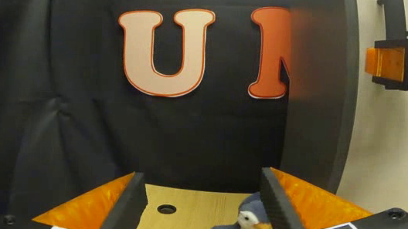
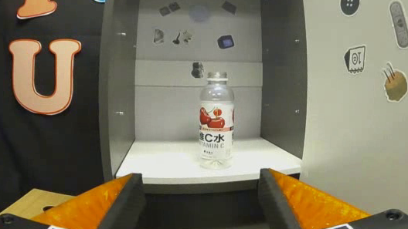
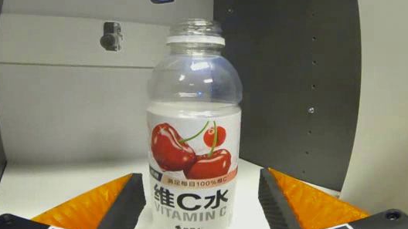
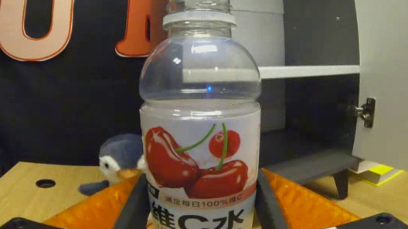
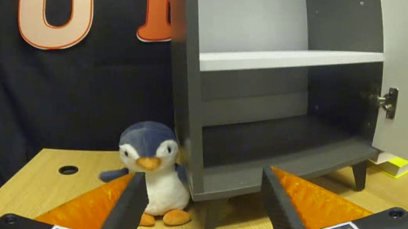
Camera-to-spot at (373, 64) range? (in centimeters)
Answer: 37.3
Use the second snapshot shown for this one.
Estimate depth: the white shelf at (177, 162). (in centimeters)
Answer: 51.3
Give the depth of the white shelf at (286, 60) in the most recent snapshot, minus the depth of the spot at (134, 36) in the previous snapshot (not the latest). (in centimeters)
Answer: -34.4
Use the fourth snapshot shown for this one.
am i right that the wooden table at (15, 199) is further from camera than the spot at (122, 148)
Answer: Yes
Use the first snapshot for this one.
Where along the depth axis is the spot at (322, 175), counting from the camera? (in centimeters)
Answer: 35.5
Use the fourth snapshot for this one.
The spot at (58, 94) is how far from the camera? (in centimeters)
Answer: 63.2
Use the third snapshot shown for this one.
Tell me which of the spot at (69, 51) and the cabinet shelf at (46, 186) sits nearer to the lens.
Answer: cabinet shelf at (46, 186)
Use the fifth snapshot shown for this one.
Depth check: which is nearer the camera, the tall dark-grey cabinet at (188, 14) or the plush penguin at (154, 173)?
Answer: tall dark-grey cabinet
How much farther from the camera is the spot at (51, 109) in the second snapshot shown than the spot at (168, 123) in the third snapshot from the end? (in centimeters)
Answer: 72.0
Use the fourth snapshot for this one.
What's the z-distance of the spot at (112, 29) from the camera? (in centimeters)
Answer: 62.9
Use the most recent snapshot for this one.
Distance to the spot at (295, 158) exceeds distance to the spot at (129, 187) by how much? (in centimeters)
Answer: 26.2
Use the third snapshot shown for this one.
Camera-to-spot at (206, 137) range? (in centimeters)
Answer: 14.9
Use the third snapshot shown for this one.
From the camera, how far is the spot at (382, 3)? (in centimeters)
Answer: 17.8
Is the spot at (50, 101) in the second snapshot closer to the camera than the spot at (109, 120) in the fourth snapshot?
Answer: No
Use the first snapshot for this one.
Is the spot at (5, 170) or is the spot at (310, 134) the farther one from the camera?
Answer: spot at (5, 170)
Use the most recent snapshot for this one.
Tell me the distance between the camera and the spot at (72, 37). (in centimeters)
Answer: 61.7
